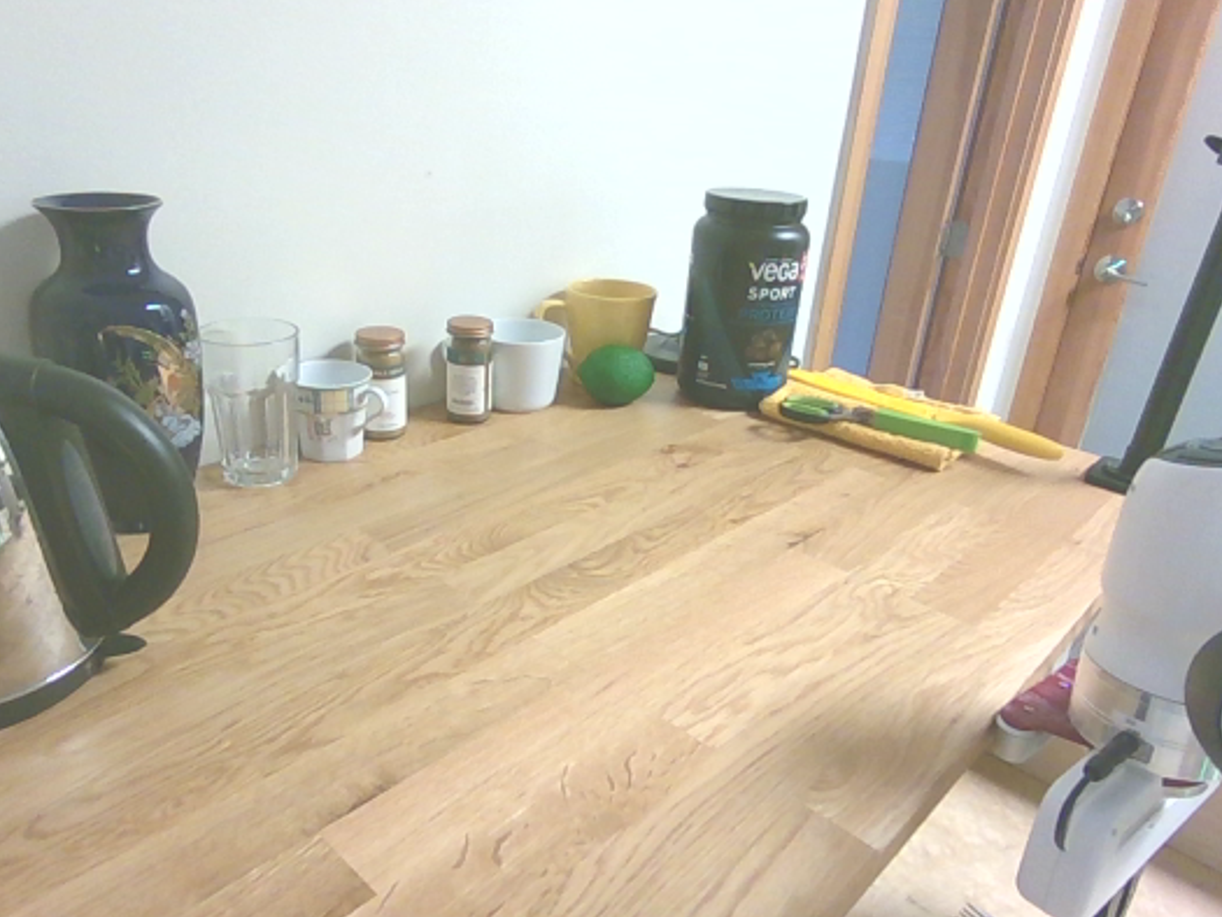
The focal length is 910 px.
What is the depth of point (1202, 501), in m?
0.445
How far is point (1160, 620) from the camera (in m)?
0.466
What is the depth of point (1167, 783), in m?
0.498
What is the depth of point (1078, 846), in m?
0.470
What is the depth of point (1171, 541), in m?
0.456
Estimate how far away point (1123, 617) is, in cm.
48.6
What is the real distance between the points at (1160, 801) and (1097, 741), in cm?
5.4
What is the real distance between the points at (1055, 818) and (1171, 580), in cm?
13.7
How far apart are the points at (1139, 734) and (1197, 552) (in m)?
0.106
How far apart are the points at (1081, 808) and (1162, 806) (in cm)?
9.7
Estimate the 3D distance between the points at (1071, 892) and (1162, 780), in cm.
8.2
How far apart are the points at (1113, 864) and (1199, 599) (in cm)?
14.8
